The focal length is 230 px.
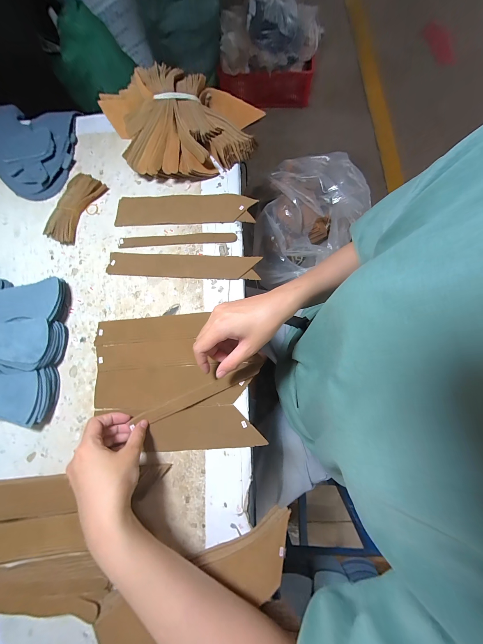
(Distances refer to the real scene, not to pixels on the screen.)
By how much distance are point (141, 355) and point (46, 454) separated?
17.9cm

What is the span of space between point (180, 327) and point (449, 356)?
30.2 cm

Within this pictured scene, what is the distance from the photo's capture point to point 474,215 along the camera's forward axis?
15.4 centimetres

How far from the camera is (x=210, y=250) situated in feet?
1.237

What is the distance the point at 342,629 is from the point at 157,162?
23.16 inches

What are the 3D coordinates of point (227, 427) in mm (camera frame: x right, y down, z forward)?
(-19, 141, 309)

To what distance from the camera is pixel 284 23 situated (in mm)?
1227

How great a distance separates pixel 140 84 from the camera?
1.250 ft

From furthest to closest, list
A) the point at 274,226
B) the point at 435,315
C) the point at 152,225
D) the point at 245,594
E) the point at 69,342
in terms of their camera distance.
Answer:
the point at 274,226 > the point at 152,225 > the point at 69,342 > the point at 245,594 > the point at 435,315

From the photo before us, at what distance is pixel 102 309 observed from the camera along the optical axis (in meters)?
0.363

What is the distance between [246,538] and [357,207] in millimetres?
703

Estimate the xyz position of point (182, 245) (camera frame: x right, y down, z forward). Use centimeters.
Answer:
(-9.7, -12.6, 38.1)

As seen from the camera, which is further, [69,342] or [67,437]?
[69,342]

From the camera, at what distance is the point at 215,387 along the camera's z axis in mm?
317

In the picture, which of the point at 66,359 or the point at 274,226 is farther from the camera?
the point at 274,226

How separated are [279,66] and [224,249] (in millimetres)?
1725

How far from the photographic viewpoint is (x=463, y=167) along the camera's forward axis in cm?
16.8

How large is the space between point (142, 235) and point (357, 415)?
396mm

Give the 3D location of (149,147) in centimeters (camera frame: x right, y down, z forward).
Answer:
(-14.7, -28.0, 37.0)

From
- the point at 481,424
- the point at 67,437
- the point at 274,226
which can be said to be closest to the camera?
the point at 481,424

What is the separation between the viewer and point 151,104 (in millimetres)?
369

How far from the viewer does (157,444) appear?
31.1 cm

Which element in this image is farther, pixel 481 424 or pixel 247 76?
pixel 247 76
